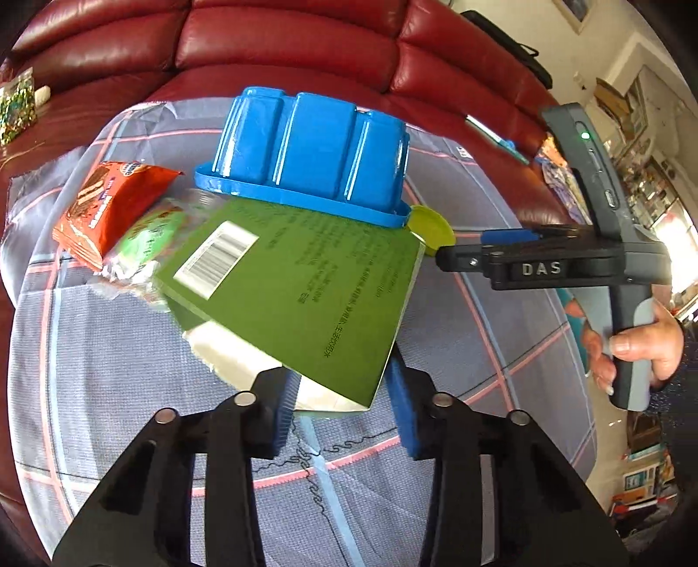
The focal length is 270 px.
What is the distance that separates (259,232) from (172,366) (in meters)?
0.090

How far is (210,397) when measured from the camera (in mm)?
122

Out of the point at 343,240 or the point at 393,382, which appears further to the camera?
the point at 343,240

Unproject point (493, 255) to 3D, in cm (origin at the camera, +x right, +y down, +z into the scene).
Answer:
(7.8, -1.5, 12.2)

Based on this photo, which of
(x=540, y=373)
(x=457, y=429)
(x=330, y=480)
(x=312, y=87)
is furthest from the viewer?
(x=312, y=87)

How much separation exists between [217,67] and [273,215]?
2.347 feet

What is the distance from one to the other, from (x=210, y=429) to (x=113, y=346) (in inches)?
4.33

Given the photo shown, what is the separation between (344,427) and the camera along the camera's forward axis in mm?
137

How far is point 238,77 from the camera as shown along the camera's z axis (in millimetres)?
461

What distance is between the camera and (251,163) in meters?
0.120

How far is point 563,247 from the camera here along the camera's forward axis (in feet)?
0.323

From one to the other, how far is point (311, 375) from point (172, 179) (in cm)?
17.7

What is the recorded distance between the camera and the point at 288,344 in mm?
90

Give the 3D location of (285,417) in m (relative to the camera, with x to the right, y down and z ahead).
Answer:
(-0.018, 0.043, 0.078)

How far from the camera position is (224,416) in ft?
0.216

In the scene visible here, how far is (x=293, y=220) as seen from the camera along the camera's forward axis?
0.396 feet

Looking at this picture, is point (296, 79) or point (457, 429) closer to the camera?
point (457, 429)

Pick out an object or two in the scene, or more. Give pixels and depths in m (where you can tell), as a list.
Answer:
- blue plastic tray (305, 152)
- red snack wrapper (109, 209)
- checked cloth (109, 392)
- red leather sofa (284, 44)
- green-and-silver wrapper (144, 244): 0.122 m
- green box (301, 284): 0.104 m
